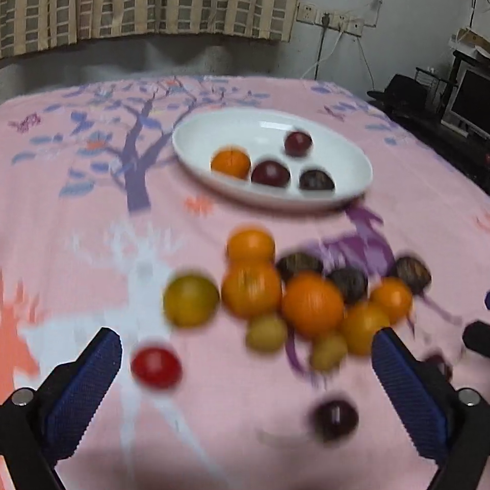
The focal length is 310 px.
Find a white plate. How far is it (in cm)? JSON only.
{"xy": [259, 131], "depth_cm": 45.9}
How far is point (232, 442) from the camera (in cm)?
15.6
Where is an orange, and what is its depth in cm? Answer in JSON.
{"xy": [313, 302], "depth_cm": 19.9}
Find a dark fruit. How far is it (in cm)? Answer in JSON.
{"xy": [268, 173], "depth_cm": 31.0}
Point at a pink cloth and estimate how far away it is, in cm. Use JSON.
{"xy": [81, 212], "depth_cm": 28.2}
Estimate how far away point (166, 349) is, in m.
0.174
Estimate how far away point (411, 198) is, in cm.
39.0
